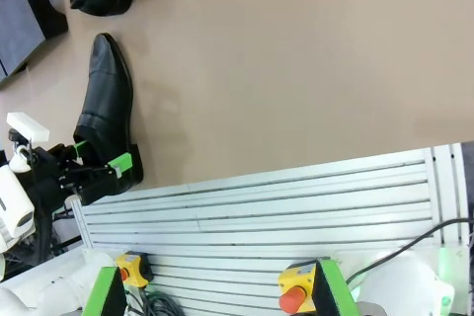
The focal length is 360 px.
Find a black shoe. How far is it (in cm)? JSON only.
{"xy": [105, 119], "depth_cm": 54.9}
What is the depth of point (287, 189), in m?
0.62
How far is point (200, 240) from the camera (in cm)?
78.1
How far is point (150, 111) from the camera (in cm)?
57.0
